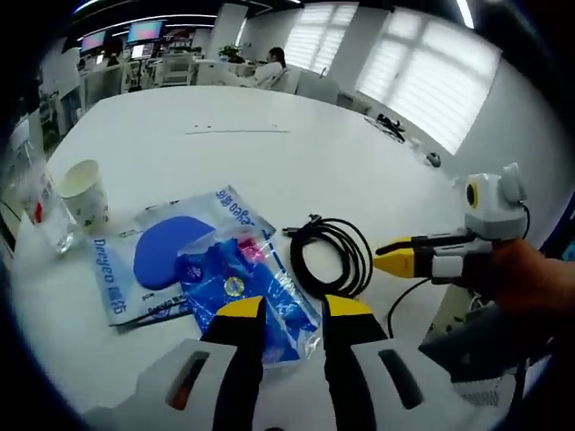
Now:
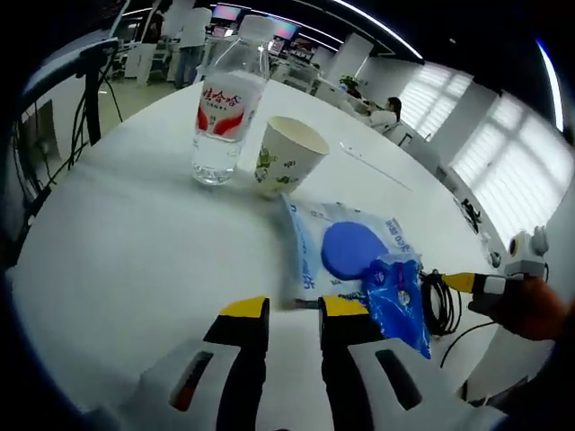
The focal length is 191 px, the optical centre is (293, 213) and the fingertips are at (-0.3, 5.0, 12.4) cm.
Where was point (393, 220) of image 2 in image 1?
[227, 188]
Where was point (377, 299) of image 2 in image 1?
[198, 299]
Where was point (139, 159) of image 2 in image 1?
out of view
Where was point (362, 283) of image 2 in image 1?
[181, 285]
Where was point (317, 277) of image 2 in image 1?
[130, 297]
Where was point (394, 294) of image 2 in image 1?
[219, 285]
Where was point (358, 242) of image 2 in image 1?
[172, 240]
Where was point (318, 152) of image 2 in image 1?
[84, 191]
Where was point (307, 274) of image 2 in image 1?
[119, 299]
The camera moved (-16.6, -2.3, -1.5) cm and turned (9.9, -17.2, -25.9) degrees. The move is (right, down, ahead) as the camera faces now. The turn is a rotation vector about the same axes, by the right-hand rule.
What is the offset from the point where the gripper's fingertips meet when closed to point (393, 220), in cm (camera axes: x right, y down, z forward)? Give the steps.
Match in image 1: (227, 188)
Lens distortion: too large to triangulate
Depth ≈ 29.0 cm
Right of the camera ≈ 16.7 cm
Down from the camera ≈ 1.1 cm
Offset = (right, down, depth) − fingertips = (16.7, 1.1, 29.0) − (-0.3, 5.0, 12.4) = (17.0, -3.9, 16.6) cm
Would the fingertips close on that exact spot? no
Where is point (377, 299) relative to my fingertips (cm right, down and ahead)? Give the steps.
Match in image 1: (198, 299)
Lens distortion: too large to triangulate
Depth ≈ 17.6 cm
Right of the camera ≈ 9.0 cm
Down from the camera ≈ 9.2 cm
Offset = (right, down, depth) − fingertips = (9.0, 9.2, 17.6) − (-0.3, 5.0, 12.4) = (9.3, 4.2, 5.2) cm
Would the fingertips close on that exact spot? no
